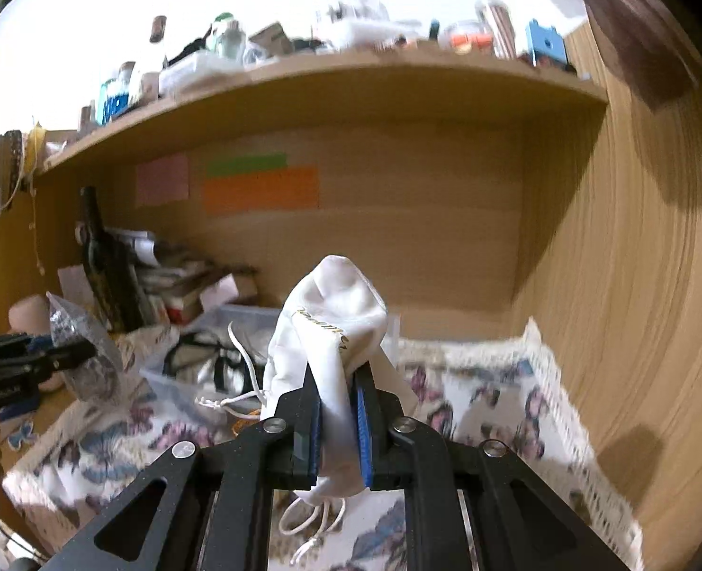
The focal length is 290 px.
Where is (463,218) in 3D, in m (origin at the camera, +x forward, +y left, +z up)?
(0.406, -0.168, 0.100)

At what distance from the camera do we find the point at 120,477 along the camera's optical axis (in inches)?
6.77

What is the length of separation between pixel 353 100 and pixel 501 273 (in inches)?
13.06

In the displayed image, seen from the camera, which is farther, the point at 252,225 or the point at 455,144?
the point at 252,225

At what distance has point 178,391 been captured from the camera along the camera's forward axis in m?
0.234

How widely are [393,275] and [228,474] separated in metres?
0.414

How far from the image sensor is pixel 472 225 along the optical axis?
0.407 m

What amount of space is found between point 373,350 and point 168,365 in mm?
269

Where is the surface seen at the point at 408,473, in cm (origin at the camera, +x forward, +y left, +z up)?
(6.2, -1.5, -4.7)

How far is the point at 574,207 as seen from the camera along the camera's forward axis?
0.794 ft

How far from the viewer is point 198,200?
44.7 centimetres

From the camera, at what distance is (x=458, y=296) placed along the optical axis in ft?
1.467

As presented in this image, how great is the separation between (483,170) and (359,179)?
185 millimetres

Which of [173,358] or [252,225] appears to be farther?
[252,225]

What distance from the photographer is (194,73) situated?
167mm

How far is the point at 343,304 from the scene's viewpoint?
5.20 inches

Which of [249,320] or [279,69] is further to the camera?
[249,320]

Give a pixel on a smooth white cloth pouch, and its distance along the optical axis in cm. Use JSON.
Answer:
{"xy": [338, 325], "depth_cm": 11.6}
